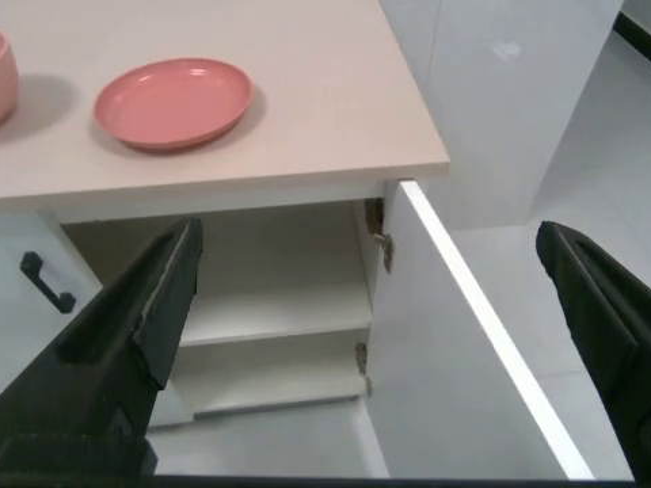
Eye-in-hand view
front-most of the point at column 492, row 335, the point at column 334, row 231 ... The point at column 492, row 335
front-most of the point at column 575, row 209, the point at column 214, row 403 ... The point at column 214, row 403
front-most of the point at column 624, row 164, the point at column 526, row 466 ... The point at column 526, row 466
